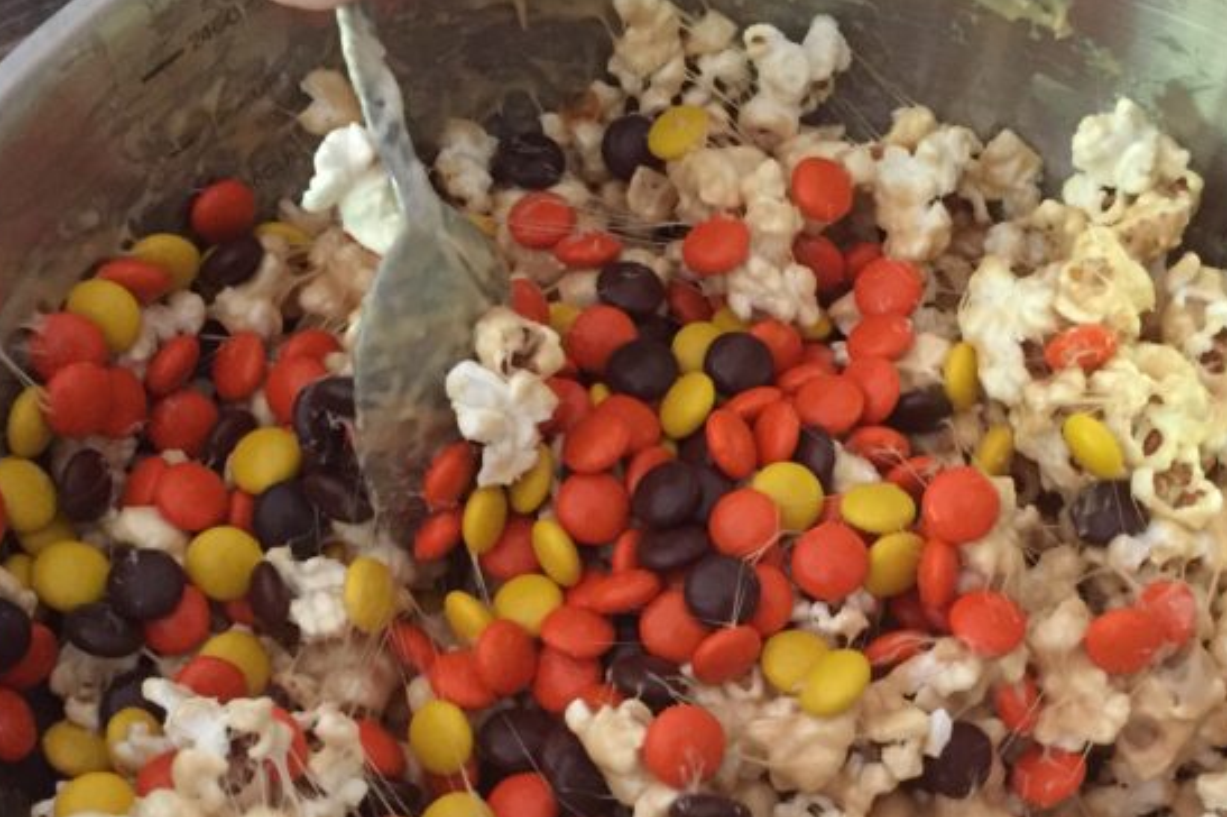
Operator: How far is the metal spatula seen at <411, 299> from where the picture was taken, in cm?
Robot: It's roughly 53.9 centimetres from the lens.
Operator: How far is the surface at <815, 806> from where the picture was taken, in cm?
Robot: It's roughly 52.9 centimetres from the lens.
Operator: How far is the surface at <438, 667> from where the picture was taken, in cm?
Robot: It's roughly 53.9 centimetres from the lens.
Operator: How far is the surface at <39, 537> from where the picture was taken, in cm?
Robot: It's roughly 54.5 centimetres from the lens.
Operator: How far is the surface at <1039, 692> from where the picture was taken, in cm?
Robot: It's roughly 54.5 centimetres from the lens.
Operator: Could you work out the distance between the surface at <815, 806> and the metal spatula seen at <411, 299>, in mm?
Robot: ~129 millimetres
